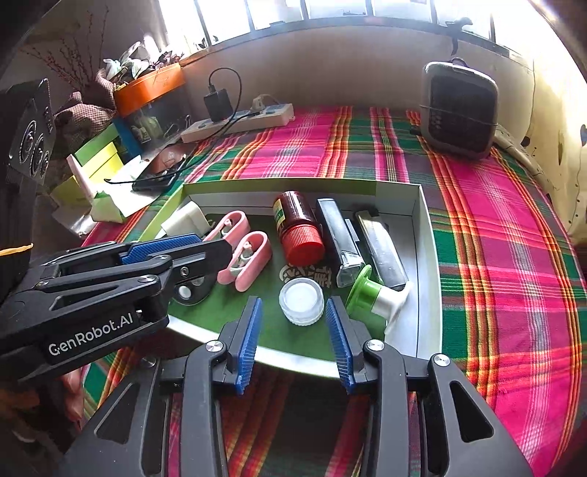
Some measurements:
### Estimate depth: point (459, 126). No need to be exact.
~21 centimeters

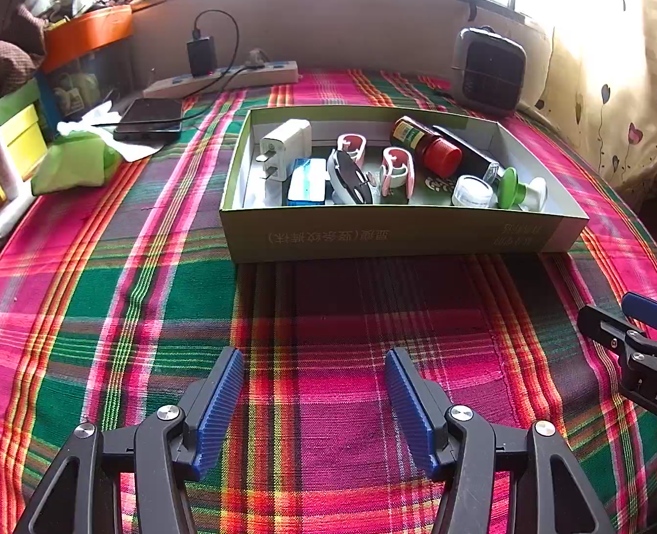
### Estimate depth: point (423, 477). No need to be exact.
~9 centimeters

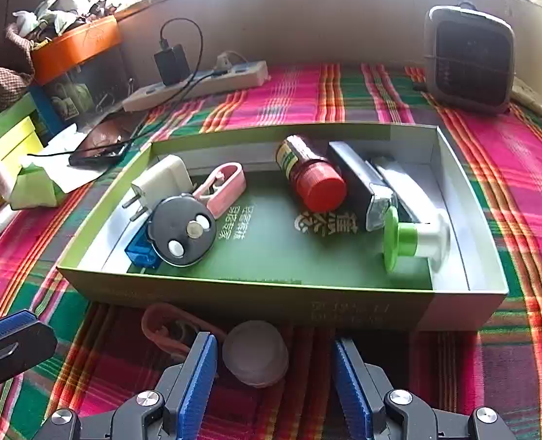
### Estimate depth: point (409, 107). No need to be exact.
~31 centimeters

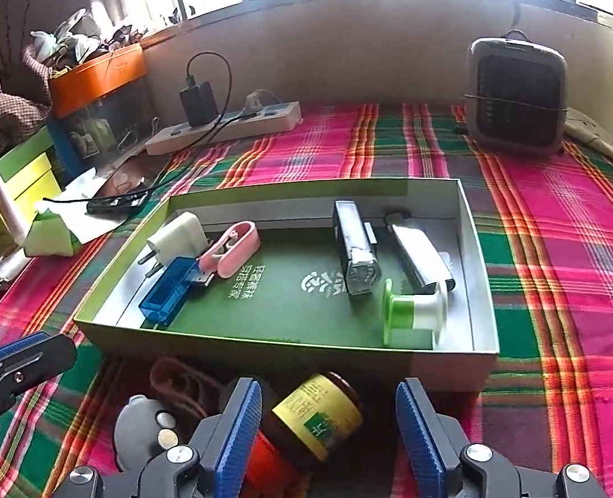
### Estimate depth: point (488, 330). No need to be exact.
~14 centimeters

